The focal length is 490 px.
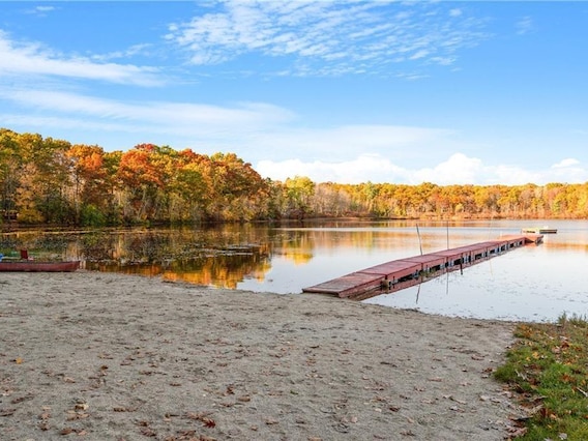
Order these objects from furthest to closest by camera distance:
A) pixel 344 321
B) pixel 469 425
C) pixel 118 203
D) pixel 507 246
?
pixel 118 203 → pixel 507 246 → pixel 344 321 → pixel 469 425

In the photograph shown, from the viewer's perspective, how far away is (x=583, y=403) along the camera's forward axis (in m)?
5.81

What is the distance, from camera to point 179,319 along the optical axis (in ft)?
33.4

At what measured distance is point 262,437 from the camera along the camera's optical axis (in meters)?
4.90

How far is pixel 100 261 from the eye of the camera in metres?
25.0

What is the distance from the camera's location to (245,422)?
5199 mm

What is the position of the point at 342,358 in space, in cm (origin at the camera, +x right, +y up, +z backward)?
(75, -216, -765)

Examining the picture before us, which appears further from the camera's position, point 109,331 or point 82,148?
point 82,148

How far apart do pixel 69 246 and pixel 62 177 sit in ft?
100

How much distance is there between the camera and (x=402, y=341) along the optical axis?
8.99m

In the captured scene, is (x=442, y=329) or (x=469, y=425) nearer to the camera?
(x=469, y=425)

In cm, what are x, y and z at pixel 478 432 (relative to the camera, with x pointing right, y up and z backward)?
(194, -223, -516)

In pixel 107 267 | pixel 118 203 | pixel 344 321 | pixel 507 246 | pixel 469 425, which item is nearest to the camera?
pixel 469 425

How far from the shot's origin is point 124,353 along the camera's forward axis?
7.49 m

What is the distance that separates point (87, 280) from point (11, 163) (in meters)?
46.1

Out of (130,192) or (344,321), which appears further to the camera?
(130,192)

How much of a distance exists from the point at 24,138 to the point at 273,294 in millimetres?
56839

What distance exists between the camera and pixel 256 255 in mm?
29653

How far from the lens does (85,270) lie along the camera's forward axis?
20503 mm

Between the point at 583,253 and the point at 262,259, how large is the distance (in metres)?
22.1

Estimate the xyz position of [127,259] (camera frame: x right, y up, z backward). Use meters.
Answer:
(-8.90, -2.08, -26.11)

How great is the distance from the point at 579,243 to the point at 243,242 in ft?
92.9

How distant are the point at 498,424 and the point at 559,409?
0.86 m
